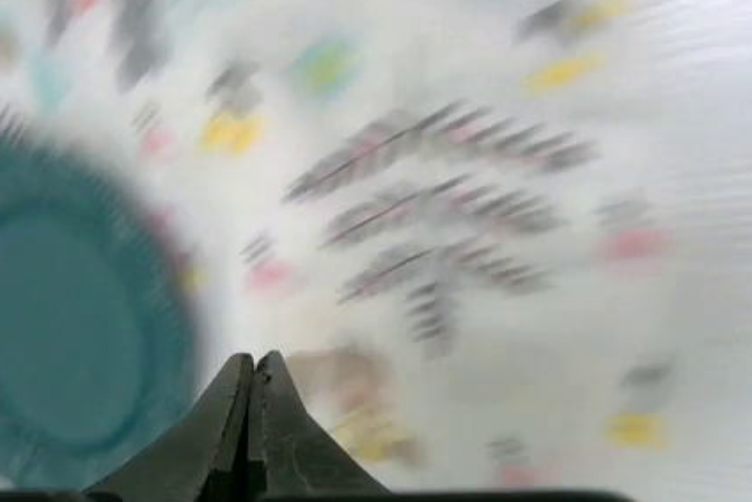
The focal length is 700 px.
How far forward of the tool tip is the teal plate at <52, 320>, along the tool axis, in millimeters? 137 mm
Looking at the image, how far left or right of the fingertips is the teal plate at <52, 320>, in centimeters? left: 11.4 cm
